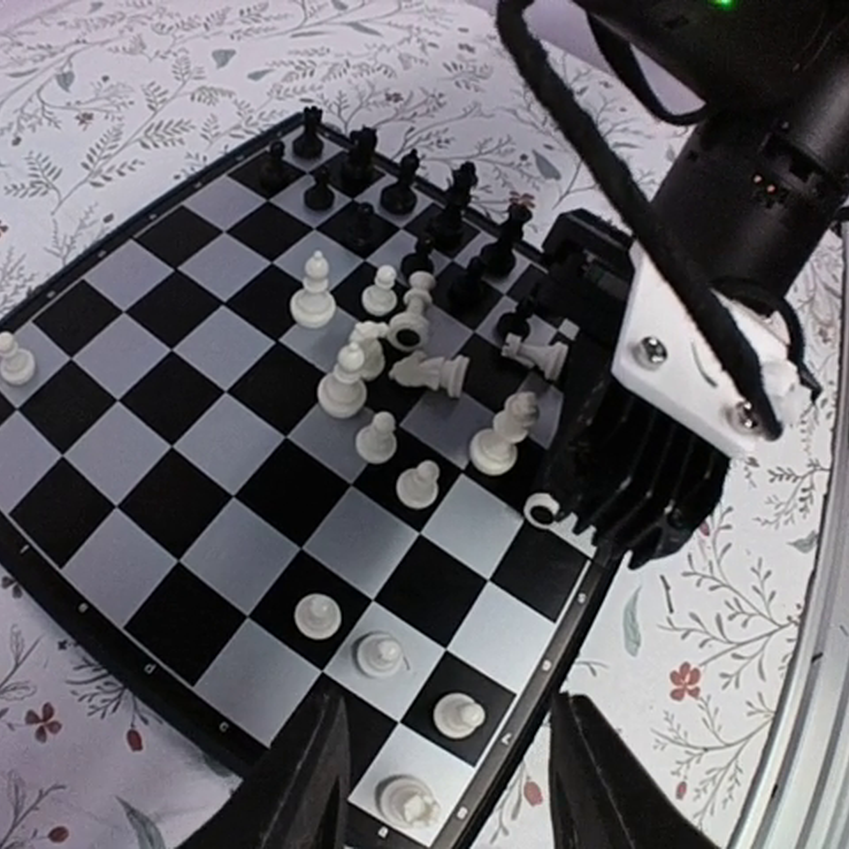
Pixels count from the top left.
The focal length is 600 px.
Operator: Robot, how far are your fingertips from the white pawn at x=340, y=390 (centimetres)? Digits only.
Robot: 16
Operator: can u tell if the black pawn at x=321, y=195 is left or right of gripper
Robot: left
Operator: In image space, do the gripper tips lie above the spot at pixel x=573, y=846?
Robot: yep
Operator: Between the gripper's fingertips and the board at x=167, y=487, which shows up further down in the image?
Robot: the gripper's fingertips
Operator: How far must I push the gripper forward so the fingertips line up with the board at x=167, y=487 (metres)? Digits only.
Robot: 0.11
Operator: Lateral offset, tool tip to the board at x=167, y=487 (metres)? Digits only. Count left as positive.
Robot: +0.10
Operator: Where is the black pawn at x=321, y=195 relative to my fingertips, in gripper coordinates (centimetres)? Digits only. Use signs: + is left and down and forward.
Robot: +6, -6, +24
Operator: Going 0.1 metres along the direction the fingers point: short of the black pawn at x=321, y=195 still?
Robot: yep
